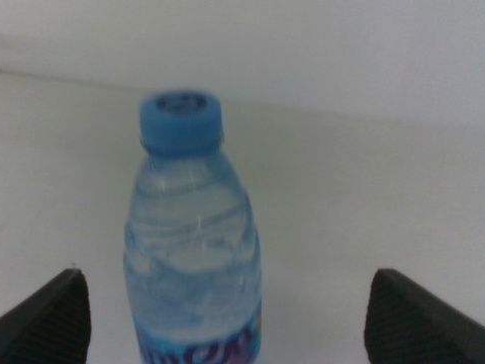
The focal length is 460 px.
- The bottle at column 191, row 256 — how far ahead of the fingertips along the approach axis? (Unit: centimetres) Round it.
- around 6 centimetres
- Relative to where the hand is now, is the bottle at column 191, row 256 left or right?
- left
